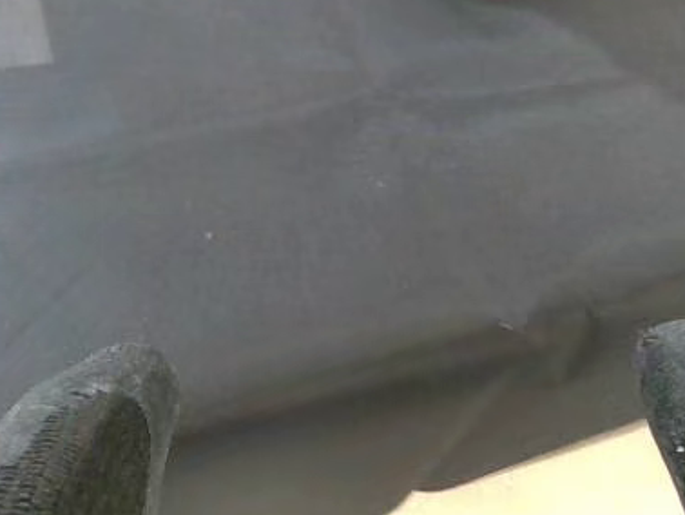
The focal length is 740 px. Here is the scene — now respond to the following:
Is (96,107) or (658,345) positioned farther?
(96,107)

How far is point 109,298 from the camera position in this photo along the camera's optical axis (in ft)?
0.648

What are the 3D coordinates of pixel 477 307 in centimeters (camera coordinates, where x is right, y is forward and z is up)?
(4.0, 21.7, -1.5)

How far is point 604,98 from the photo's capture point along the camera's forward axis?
0.269 meters

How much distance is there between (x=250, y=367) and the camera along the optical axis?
0.640 ft

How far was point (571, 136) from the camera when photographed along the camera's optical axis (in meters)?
0.256

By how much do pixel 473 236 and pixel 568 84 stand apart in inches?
3.22

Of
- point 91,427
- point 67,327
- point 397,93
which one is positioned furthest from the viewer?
point 397,93

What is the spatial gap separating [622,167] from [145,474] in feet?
0.699

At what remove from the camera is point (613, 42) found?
28.7cm

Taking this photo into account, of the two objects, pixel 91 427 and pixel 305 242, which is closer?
pixel 91 427

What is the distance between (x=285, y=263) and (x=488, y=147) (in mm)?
83

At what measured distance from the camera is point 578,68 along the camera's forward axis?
10.85 inches

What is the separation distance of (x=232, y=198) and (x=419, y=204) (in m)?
0.057

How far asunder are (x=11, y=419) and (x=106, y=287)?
0.126 m

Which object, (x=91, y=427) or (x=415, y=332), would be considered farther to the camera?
(x=415, y=332)

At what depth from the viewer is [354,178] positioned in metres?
0.232

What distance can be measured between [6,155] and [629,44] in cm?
22.7

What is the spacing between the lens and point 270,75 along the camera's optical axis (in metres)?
0.248

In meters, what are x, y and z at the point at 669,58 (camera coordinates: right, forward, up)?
(0.128, 0.289, 0.078)

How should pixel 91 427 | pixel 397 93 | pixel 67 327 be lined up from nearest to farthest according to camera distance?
pixel 91 427
pixel 67 327
pixel 397 93

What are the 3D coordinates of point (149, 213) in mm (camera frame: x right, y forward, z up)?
(-55, 213, 12)

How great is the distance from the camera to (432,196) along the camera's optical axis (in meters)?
0.233
